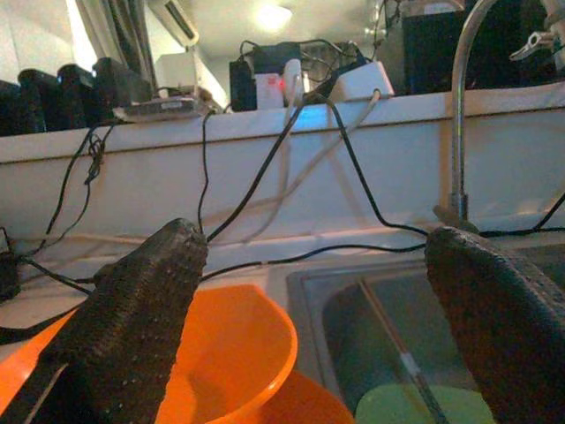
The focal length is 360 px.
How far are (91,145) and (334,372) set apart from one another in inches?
17.89

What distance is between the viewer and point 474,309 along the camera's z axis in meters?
0.078

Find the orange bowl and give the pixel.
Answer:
(225,354)

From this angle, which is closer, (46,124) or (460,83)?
(460,83)

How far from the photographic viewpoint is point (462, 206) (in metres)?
0.521

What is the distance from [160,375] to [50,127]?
671mm

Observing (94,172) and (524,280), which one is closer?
(524,280)

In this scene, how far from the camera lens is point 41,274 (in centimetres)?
56.0

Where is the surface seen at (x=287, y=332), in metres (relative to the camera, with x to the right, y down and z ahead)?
(0.002, 0.079, 0.235)

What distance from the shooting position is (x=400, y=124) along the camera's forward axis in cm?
54.2

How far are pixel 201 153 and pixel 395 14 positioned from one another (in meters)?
0.488

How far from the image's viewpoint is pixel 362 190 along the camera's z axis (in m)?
0.556

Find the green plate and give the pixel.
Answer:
(424, 409)

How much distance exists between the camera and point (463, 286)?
8.2cm

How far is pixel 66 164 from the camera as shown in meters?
0.547

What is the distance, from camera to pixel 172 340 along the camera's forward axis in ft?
0.252

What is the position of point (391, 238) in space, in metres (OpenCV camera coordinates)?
(0.170, 0.043, 0.569)

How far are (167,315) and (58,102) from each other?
2.191 feet

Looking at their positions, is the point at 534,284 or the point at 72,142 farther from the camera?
the point at 72,142
